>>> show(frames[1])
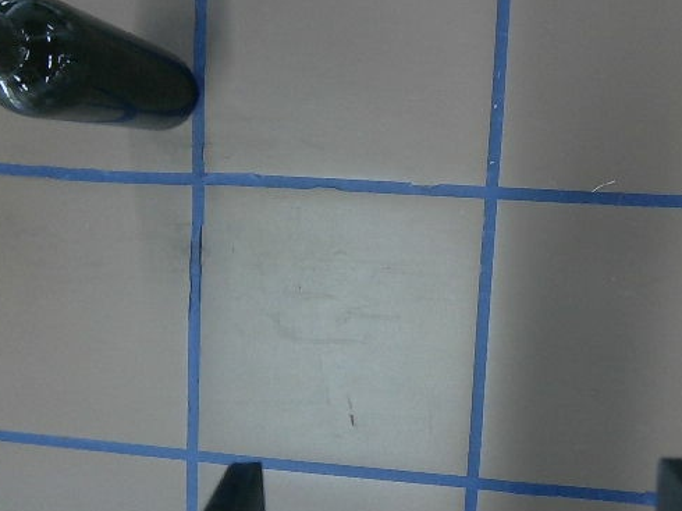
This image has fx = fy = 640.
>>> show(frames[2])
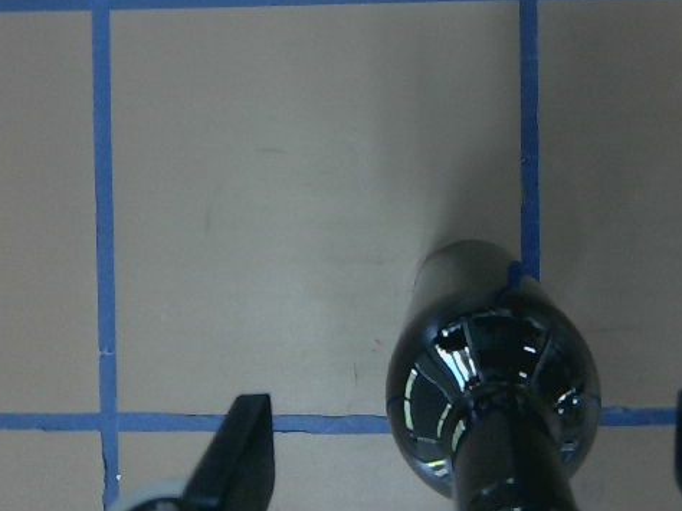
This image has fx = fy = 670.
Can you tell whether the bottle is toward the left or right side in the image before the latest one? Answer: left
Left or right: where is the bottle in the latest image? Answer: right
